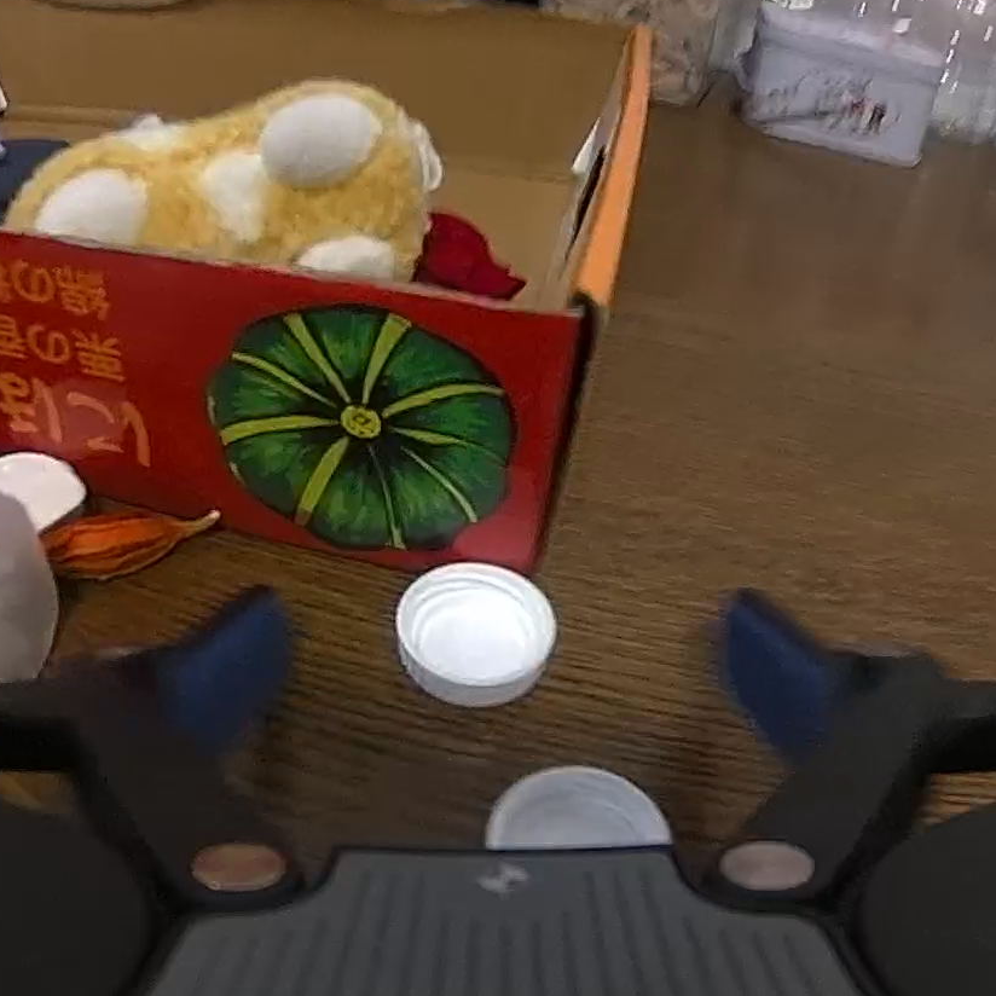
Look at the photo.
Quick one: is the white bottle cap under 5.9 cm wide? yes
Please report the distance between the lens and the red box. It's 16.4 cm away.
dist the white bottle cap at (476, 633) to the plush toy at (235, 184)? Somewhere around 10.4 cm.
which is nearer, the tabletop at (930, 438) or the white bottle cap Pretty sure it's the white bottle cap.
Depth estimate for the plush toy, please. 17.9 cm.
